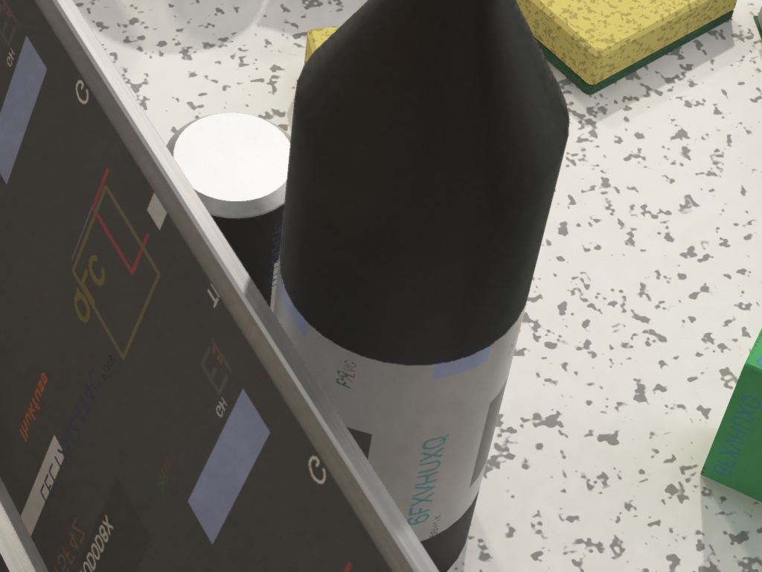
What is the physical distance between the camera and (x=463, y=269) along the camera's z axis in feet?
2.06

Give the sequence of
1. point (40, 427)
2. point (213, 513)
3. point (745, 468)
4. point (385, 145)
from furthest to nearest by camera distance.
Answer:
point (745, 468) → point (40, 427) → point (213, 513) → point (385, 145)

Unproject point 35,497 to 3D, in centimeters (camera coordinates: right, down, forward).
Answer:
(-13.1, 8.0, 75.6)

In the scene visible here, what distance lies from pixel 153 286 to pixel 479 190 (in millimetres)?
128

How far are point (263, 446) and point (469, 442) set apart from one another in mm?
115

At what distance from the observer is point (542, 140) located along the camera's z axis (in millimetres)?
614

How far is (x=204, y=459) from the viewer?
656 millimetres

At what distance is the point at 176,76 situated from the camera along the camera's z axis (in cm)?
95.6

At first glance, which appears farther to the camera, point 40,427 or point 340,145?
point 40,427

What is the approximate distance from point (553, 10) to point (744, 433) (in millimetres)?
261

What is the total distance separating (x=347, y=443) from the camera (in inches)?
23.56

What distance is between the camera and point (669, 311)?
35.19 inches

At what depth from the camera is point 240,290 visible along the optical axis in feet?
2.07

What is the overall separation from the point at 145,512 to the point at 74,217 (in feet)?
0.35

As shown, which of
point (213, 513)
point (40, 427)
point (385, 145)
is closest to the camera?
point (385, 145)

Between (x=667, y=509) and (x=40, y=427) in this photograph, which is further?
(x=667, y=509)

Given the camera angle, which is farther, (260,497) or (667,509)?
(667,509)

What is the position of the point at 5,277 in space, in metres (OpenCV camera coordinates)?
(-0.143, -0.003, 0.757)

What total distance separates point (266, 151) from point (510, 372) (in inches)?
6.91

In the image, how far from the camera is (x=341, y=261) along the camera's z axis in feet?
2.09

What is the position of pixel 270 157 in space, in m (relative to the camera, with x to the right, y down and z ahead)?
(-0.041, -0.048, 0.746)

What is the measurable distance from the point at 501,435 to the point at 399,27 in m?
0.29

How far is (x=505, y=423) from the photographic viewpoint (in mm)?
846
